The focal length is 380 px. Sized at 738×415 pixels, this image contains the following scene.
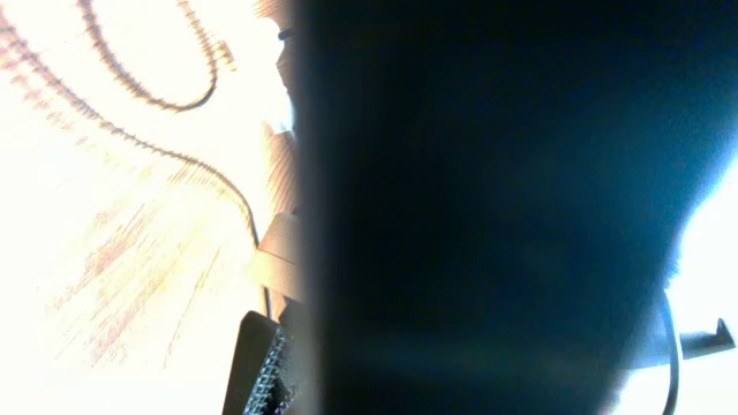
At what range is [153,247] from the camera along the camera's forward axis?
315mm

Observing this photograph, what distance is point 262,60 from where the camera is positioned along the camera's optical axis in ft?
1.782

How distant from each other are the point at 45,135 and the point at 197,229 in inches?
5.74

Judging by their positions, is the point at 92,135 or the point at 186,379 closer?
the point at 92,135

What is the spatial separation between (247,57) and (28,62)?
11.65 inches

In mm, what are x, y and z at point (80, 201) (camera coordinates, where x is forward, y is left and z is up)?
(262, 205, 5)

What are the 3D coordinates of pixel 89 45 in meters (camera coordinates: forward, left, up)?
(0.291, 0.220, 0.128)

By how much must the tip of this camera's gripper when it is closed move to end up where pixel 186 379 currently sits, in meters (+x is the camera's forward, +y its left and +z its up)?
(0.226, 0.158, -0.114)

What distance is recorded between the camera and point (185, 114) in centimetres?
37.8

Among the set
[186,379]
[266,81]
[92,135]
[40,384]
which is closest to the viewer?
[40,384]

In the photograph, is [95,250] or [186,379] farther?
[186,379]

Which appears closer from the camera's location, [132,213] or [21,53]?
[21,53]

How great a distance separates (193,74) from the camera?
1.316 feet

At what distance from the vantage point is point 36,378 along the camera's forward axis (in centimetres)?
22.0

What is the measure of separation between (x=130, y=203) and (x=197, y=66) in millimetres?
190

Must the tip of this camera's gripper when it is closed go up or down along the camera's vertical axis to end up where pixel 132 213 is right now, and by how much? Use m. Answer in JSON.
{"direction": "up", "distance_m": 0.030}

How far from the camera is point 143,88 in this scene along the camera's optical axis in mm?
335

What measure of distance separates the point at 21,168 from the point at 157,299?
5.21 inches

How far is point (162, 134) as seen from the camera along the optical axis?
346mm

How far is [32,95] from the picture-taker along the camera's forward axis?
0.246m

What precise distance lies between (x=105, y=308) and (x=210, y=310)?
107mm

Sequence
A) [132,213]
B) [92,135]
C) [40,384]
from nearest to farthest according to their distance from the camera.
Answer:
[40,384]
[92,135]
[132,213]

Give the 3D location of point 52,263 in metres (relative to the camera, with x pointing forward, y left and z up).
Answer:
(0.238, 0.204, -0.035)

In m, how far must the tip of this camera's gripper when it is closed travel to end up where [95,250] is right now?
0.261

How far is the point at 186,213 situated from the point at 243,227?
0.088 metres

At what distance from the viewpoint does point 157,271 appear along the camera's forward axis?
0.313m
